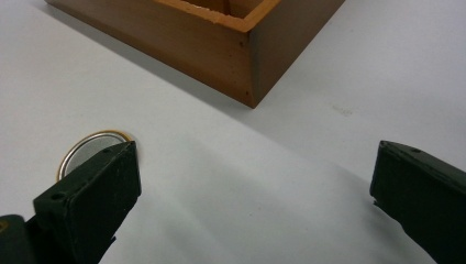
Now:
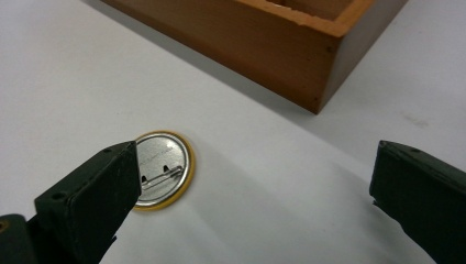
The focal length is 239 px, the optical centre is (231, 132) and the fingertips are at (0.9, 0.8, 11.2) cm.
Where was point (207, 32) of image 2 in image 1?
[150, 35]
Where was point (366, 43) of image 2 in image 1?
[295, 40]
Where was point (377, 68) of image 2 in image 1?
[312, 64]
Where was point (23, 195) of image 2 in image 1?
out of view
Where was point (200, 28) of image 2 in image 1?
[144, 31]
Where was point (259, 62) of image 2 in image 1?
[196, 61]
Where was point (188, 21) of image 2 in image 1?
[133, 26]
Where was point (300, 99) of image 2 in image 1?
[236, 94]
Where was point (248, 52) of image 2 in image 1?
[185, 52]
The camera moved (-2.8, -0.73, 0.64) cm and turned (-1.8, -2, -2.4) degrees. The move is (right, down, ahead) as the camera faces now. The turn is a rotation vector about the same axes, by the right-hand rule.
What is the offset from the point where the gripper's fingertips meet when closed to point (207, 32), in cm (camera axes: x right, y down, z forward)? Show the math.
Match in image 1: (150, 35)
Lens distortion: small
Corrected for the turn = (150, 35) rotated by (1.8, 2, 2.4) degrees = (162, 24)
Parallax in x = 162 - 207 = -45 px
Pixels from centre = 162 - 231 = -69 px
Depth = (focal length · move right - pixels from centre · move ahead) / parallax = (239 · (-2.8) - (-69) · 0.64) / (-45) = (-669.2 - (-44.16)) / (-45) = -625.04 / (-45) = 13.9 cm
Right of the camera = (x - centre x) · depth / focal length = (207 - 231) · 13.9 / 239 = -1.4 cm
Down from the camera = (y - centre y) · depth / focal length = (32 - 132) · 13.9 / 239 = -5.8 cm
From the fingertips = (right, down, depth) - fingertips = (-1.4, -5.8, 13.9) - (0.9, 0.8, 11.2) = (-2.3, -6.6, 2.7) cm
Would closing now pinch that exact spot? no
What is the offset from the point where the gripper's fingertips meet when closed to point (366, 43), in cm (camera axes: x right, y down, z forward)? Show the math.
Match in image 1: (295, 40)
Lens distortion: small
Corrected for the turn = (295, 40) rotated by (1.8, 2, 2.4) degrees = (309, 33)
Parallax in x = 309 - 366 = -57 px
Pixels from centre = 309 - 231 = 78 px
Depth = (focal length · move right - pixels from centre · move ahead) / parallax = (239 · (-2.8) - 78 · 0.64) / (-57) = (-669.2 - 49.92) / (-57) = -719.12 / (-57) = 12.6 cm
Right of the camera = (x - centre x) · depth / focal length = (366 - 231) · 12.6 / 239 = 7.1 cm
Down from the camera = (y - centre y) · depth / focal length = (43 - 132) · 12.6 / 239 = -4.7 cm
From the fingertips = (right, down, depth) - fingertips = (7.1, -4.7, 12.6) - (0.9, 0.8, 11.2) = (6.2, -5.5, 1.4) cm
Would closing now pinch that exact spot? no
